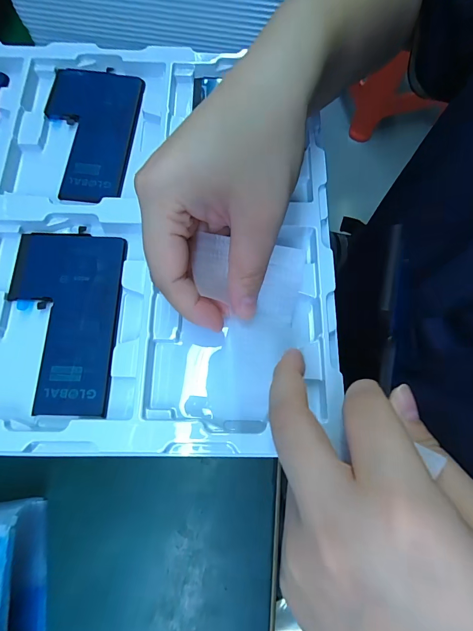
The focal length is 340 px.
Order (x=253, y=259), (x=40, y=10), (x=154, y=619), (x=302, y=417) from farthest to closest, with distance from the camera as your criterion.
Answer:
(x=40, y=10), (x=154, y=619), (x=253, y=259), (x=302, y=417)

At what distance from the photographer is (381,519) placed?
100 mm

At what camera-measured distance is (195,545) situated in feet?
0.925

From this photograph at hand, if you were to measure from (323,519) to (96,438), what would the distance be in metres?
0.119

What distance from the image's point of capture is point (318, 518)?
0.367ft

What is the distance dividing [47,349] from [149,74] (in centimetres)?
21.4

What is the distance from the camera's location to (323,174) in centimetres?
22.6

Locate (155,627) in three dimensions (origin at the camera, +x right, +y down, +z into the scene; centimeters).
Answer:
(-6.3, 24.2, 26.4)

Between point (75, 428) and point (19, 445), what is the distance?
28 mm

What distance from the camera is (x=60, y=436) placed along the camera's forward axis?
174 mm

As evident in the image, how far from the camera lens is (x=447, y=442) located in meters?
0.184

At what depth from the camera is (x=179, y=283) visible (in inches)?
6.48

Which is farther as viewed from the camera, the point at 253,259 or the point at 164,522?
the point at 164,522

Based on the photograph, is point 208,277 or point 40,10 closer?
point 208,277

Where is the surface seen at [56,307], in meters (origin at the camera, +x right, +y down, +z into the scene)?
(-0.107, -0.005, 0.203)

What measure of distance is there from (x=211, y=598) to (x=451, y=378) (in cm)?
25.0

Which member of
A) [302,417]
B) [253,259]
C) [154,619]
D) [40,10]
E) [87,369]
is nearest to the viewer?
[302,417]

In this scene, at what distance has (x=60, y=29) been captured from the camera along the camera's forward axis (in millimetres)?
381

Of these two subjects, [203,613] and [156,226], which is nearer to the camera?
[156,226]

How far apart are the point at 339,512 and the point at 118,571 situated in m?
0.259

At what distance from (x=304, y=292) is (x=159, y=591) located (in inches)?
10.42

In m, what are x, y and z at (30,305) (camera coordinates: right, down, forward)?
(-0.122, -0.006, 0.202)

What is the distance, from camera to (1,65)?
9.99 inches
